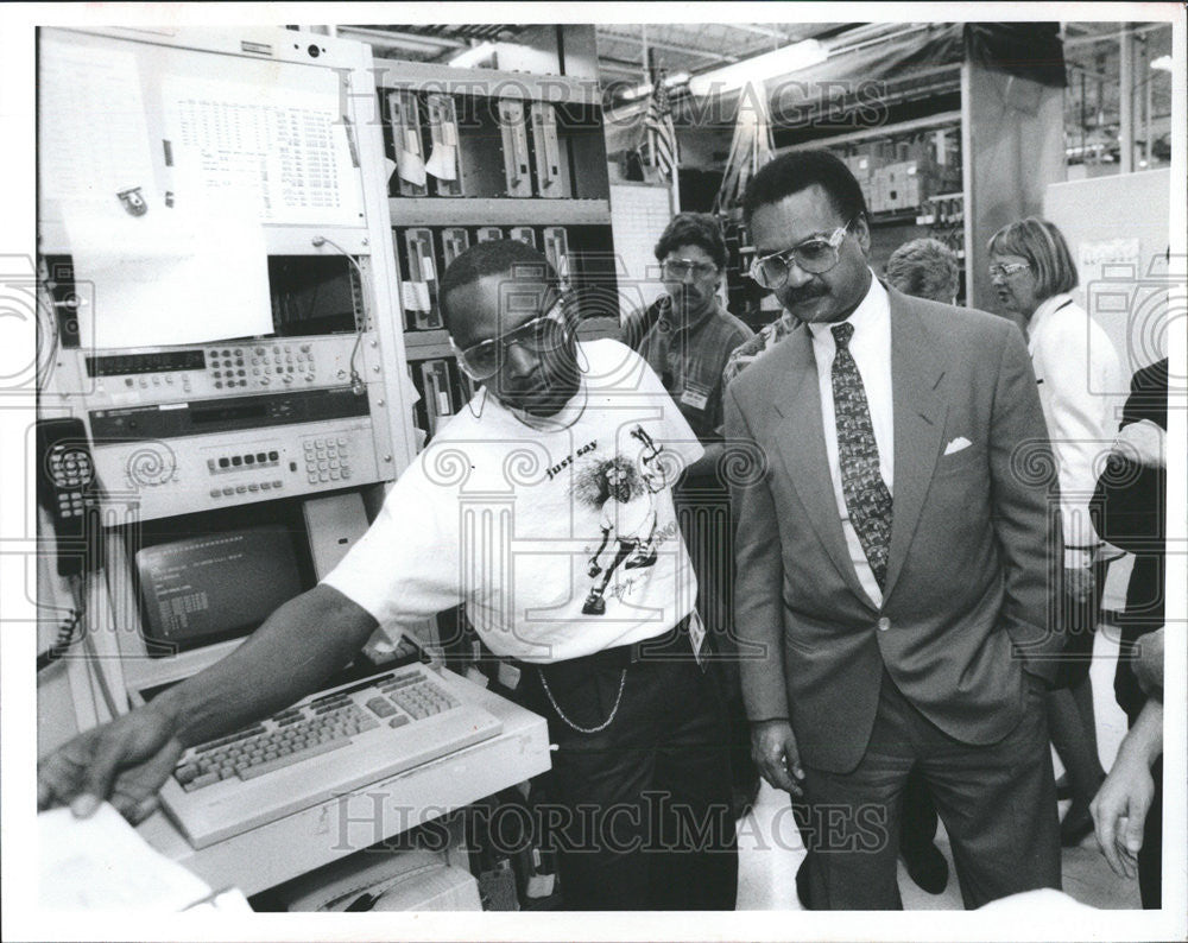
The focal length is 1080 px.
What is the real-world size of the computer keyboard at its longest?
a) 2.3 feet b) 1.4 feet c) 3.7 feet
b
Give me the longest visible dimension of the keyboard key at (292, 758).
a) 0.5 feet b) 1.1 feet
a
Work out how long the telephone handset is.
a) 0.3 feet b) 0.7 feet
b
